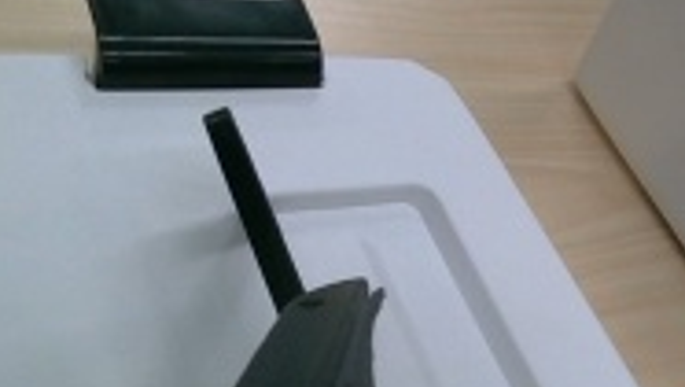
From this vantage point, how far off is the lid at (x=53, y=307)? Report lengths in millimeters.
190 mm
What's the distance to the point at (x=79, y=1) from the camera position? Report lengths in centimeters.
31.2 cm
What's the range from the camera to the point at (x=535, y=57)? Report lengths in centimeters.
37.6 cm
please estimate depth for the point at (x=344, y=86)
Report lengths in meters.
0.272 m
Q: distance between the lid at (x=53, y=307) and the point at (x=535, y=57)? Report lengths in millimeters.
259 mm
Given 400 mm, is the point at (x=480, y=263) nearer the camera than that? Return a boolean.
true
